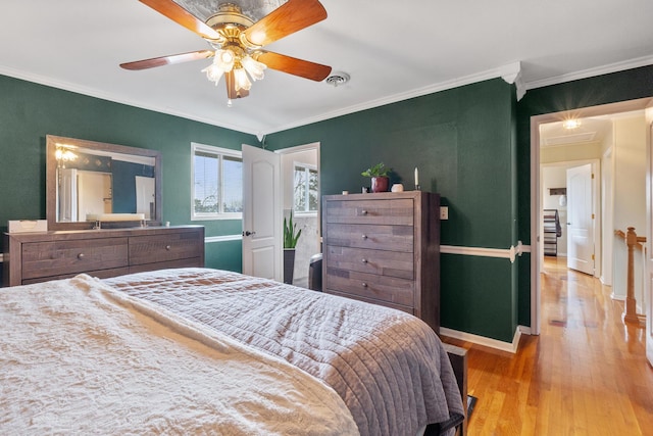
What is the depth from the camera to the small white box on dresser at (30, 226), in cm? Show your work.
Opposite edges: (7, 226), (47, 225)
True span across the view ≈ 32.2 cm
Span in the image = √((47 − 7)² + (226 − 225)²) = 40 px
Focal length ≈ 310 px
Distance from the camera = focal length × true span ÷ span in the image = 310 × 32.2 ÷ 40 = 249.6 cm
